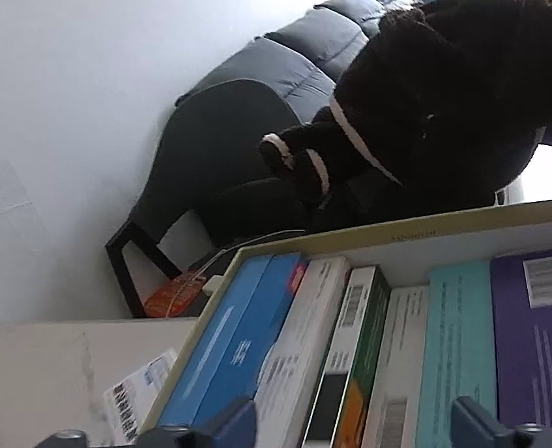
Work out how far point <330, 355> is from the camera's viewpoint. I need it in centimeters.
approx. 25.5 centimeters
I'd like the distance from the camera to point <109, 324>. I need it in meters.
approx. 0.567 meters
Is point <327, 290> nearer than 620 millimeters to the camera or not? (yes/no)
yes
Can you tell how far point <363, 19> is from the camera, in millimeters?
approx. 2254 millimeters
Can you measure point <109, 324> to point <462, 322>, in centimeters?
approx. 44.9 centimeters
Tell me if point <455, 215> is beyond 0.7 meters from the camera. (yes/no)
no
